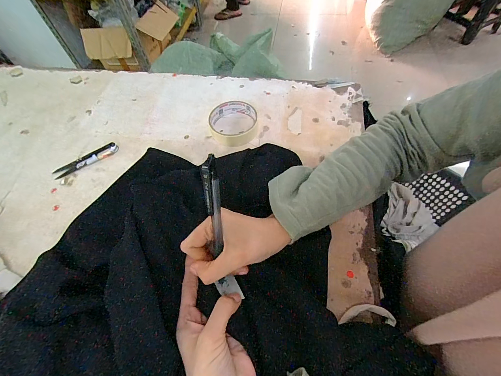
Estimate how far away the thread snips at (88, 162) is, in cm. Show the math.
Edge pixels: (55, 178), (118, 146)
Actual span ≈ 11.7 cm
Apparent span = √((118 − 55)² + (178 − 146)²) = 71 px
Focal length ≈ 230 px
Depth = focal length × actual span / apparent span = 230 × 11.7 / 71 = 37.9 cm
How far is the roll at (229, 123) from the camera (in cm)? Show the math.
Edge pixels: (208, 123), (257, 123)
Actual span ≈ 8.4 cm
Apparent span = 257 − 208 = 49 px
Depth = focal length × actual span / apparent span = 230 × 8.4 / 49 = 39.4 cm
